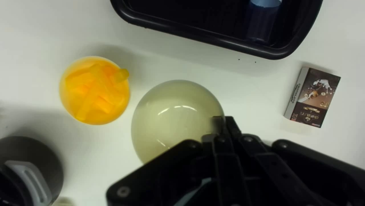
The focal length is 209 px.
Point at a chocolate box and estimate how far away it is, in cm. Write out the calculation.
Location: (313, 97)
Edges: (302, 123), (321, 70)
Size in pixels = √((321 - 302)² + (123 - 70)²) = 56 px
Physical size ≈ 7.6 cm
Distance from the camera = focal length × physical size / size in pixels = 209 × 7.6 / 56 = 28.4 cm
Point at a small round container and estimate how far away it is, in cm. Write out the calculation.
Location: (95, 93)
Edges: (59, 90), (129, 90)
Size in pixels = 129 - 59 = 70 px
Physical size ≈ 8.0 cm
Distance from the camera = focal length × physical size / size in pixels = 209 × 8.0 / 70 = 23.9 cm
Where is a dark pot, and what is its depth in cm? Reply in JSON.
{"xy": [31, 160], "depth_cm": 25.1}
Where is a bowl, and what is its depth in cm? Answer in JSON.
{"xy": [177, 120], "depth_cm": 21.2}
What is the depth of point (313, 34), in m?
0.290
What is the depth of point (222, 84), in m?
0.297
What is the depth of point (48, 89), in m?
0.280
